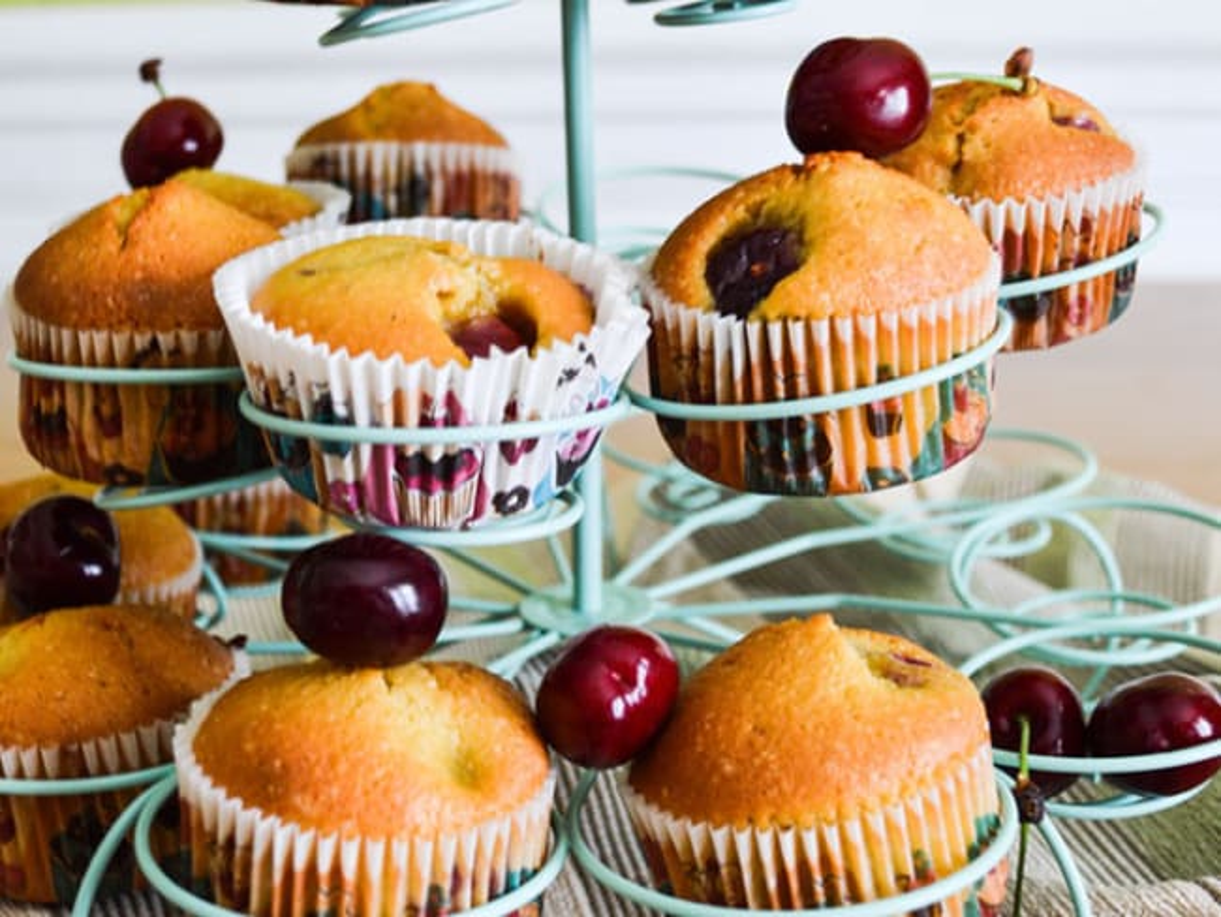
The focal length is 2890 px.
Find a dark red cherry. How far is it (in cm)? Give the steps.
Position in the image: (365, 600)
Edge pixels: (280, 592), (448, 606)
Size in pixels = sqrt((448 - 280)^2 + (606 - 592)^2) = 169 px
True size: about 2.7 cm
Depth = focal length * true size / size in pixels = 2890 * 2.7 / 169 = 46.2 cm
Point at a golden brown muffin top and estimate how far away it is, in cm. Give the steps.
Position in the image: (808, 728)
Edge pixels: (632, 765), (977, 694)
Size in pixels = sqrt((977 - 632)^2 + (765 - 694)^2) = 352 px
True size: about 5.6 cm
Depth = focal length * true size / size in pixels = 2890 * 5.6 / 352 = 46.0 cm
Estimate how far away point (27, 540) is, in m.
0.55
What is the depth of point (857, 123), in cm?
50.3
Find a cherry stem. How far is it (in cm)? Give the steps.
Position in the image: (981, 79)
Edge pixels: (928, 76), (1026, 83)
Size in pixels = sqrt((1026 - 928)^2 + (83 - 76)^2) = 98 px
True size: about 1.9 cm
Depth = focal length * true size / size in pixels = 2890 * 1.9 / 98 = 56.0 cm
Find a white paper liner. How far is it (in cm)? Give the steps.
Position in the image: (436, 388)
Edge pixels: (256, 399), (628, 369)
Size in pixels = sqrt((628 - 256)^2 + (399 - 369)^2) = 373 px
True size: about 6.2 cm
Depth = focal length * true size / size in pixels = 2890 * 6.2 / 373 = 48.0 cm
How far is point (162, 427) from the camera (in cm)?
52.9
